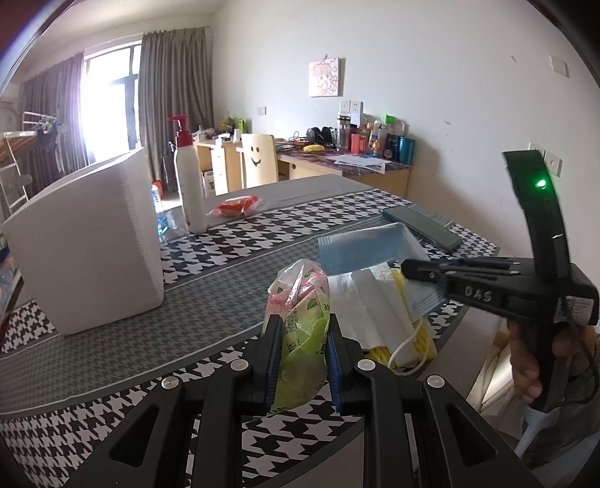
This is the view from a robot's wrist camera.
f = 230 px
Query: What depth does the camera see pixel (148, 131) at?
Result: 96.5 in
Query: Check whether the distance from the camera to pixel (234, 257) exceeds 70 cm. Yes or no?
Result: no
